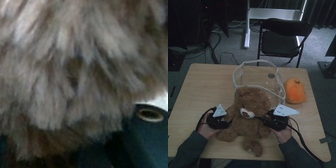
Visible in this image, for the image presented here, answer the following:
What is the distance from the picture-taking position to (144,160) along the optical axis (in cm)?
6.8

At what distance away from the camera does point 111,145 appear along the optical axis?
8.4cm

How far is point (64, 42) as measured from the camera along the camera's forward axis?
0.060 meters

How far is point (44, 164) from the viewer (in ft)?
0.291
